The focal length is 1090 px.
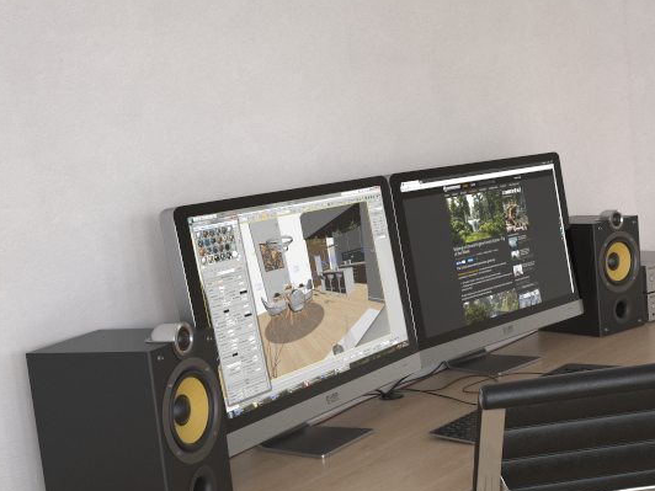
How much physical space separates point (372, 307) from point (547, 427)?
785mm

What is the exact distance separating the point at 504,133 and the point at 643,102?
0.86m

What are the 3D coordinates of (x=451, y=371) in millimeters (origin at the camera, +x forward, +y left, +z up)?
(2832, -324, -329)

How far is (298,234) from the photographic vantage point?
223 cm

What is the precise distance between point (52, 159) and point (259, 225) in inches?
16.1

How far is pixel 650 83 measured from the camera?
370cm

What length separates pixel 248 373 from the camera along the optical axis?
2053mm

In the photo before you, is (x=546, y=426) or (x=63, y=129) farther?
(x=63, y=129)

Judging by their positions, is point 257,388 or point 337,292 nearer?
point 257,388

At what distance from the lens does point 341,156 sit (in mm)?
2560

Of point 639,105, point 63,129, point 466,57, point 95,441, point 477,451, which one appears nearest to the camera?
point 477,451

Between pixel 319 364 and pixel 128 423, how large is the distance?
563 mm

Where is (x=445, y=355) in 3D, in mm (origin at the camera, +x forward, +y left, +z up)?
(2612, -284, -264)

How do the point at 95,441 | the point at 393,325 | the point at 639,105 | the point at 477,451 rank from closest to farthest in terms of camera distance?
the point at 477,451 → the point at 95,441 → the point at 393,325 → the point at 639,105

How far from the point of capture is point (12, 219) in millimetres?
1894

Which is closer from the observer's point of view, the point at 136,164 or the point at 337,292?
the point at 136,164

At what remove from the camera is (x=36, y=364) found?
5.98ft

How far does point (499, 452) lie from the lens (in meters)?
1.67

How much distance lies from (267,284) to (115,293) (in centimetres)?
29

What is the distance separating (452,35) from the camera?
9.57 feet

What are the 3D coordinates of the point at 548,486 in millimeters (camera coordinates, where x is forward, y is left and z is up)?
(1730, -357, -390)

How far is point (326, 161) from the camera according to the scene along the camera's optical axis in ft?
8.26

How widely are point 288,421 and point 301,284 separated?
280 millimetres
